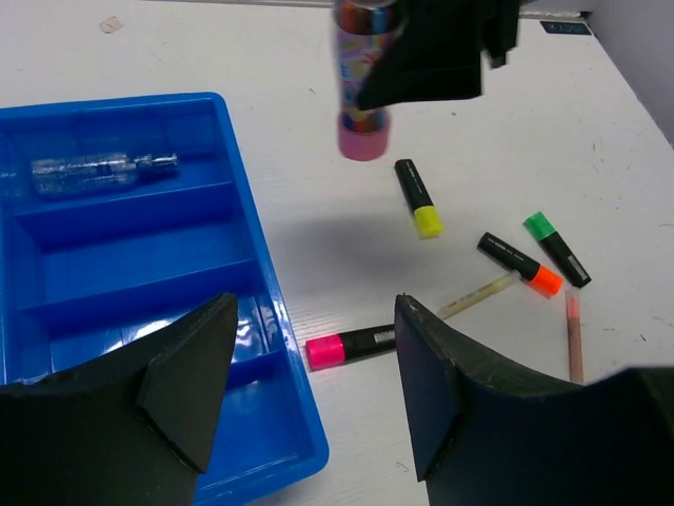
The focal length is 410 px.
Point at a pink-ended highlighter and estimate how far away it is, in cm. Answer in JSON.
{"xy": [348, 347], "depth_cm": 39.4}
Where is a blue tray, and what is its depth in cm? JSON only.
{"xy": [101, 269], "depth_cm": 38.5}
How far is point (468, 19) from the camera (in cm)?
22.1
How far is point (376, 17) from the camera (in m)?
0.238
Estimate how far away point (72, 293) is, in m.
0.369
